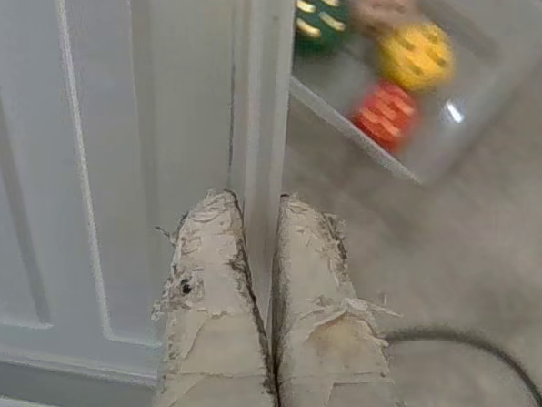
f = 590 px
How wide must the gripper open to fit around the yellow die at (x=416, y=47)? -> approximately 2.3 inches
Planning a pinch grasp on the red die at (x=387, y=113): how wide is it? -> approximately 1.9 inches
